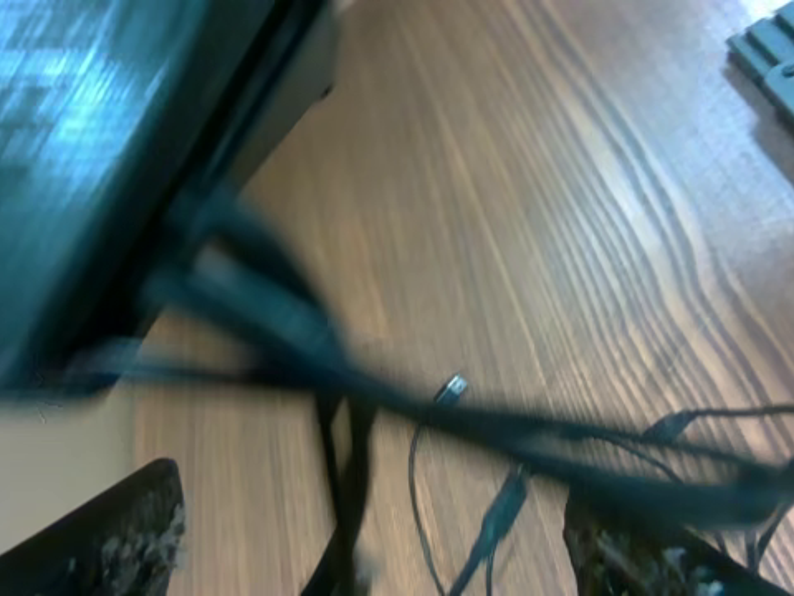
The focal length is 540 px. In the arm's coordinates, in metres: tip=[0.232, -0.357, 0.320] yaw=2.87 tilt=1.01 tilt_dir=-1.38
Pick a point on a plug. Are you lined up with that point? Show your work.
Plug: at (454, 389)
Spot straight below the gripper: (673, 515)
Offset right in the image ≈ -0.149 m
Offset up in the image ≈ 0.101 m
Image right, in the arm's axes = (cos(yaw), sin(yaw)) = (cos(2.87), sin(2.87)) = (-0.963, 0.268)
Image up, in the arm's axes = (-sin(yaw), cos(yaw)) = (-0.268, -0.963)
Move = offset right × image right + offset up × image up = -0.149 × (-0.963, 0.268) + 0.101 × (-0.268, -0.963) = (0.116, -0.137) m
Goal = tip + move = (0.232, -0.357) + (0.116, -0.137) = (0.348, -0.494) m
Length of the move = √(0.116² + (-0.137)²) = 0.180 m
Lined up (within 0.02 m)? 0.180 ≥ 0.02, so no
